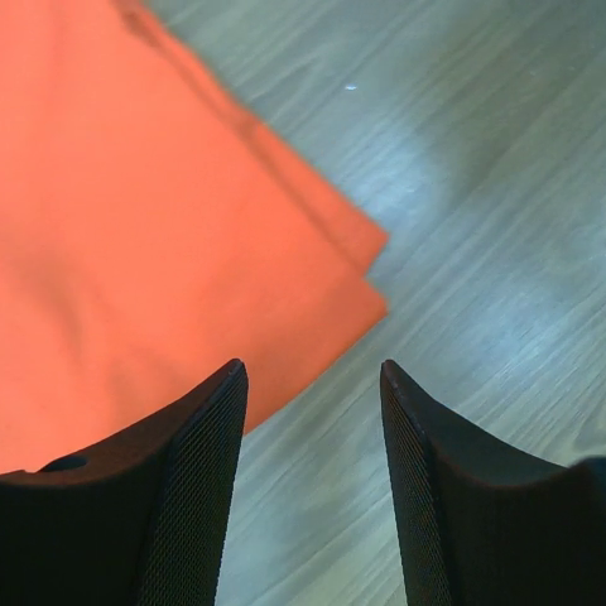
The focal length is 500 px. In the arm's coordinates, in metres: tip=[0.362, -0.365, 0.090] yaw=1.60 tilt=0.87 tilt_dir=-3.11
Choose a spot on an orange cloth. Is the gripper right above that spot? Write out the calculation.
Orange cloth: at (128, 236)
Spot straight below the gripper: (317, 352)
Gap right in the picture ≈ -0.080 m
Gap up in the picture ≈ 0.050 m
Picture right, in the arm's axes = (cos(yaw), sin(yaw)) = (cos(1.60), sin(1.60)) = (-0.029, 1.000)
Picture up, in the arm's axes = (-sin(yaw), cos(yaw)) = (-1.000, -0.029)
Move = gap right × picture right + gap up × picture up = -0.080 × (-0.029, 1.000) + 0.050 × (-1.000, -0.029) = (-0.048, -0.081) m
Target = tip + move = (0.362, -0.365) + (-0.048, -0.081) = (0.314, -0.446) m
Length of the move = √((-0.048)² + (-0.081)²) = 0.094 m
Lined up (within 0.02 m)? 0.094 ≥ 0.02, so no
